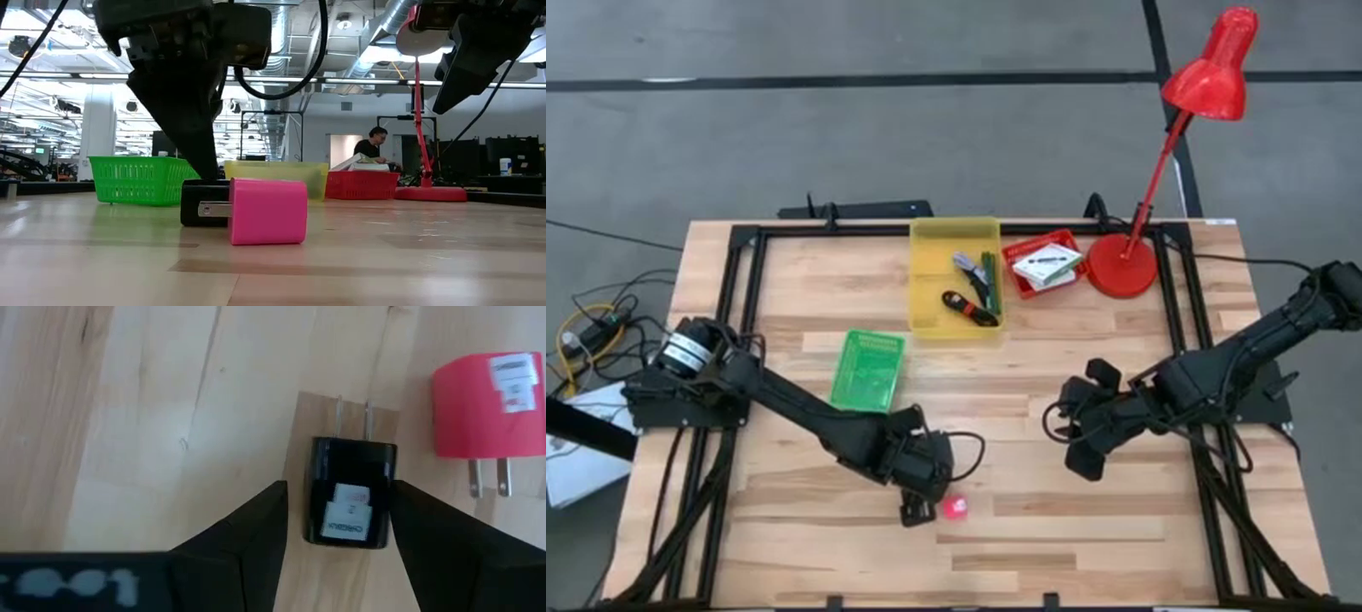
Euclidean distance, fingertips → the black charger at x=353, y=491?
0.5 cm

